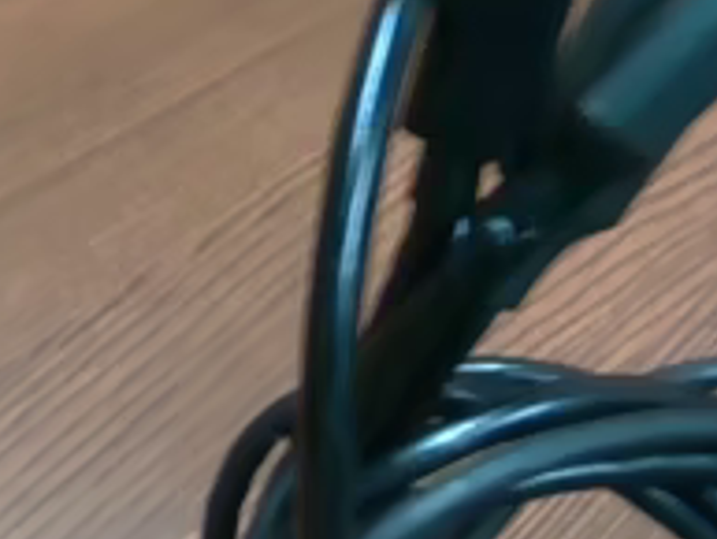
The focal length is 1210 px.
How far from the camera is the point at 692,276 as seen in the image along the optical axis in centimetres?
65.1

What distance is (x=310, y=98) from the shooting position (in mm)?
708

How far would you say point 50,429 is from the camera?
1.710 ft

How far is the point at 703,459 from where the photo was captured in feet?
0.459

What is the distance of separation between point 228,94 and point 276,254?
0.130m

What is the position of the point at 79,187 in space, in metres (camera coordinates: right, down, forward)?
(-0.148, -0.044, 0.631)

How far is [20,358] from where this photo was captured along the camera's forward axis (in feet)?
1.787

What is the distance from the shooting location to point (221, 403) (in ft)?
1.796

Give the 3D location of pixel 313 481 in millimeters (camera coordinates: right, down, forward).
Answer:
(-5, 21, 123)

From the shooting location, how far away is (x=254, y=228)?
0.628 metres

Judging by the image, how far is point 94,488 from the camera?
50.4 centimetres

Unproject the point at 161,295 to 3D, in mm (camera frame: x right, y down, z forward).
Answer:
(-97, 13, 587)

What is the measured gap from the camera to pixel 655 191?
0.694m

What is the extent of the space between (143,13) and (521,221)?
654 millimetres
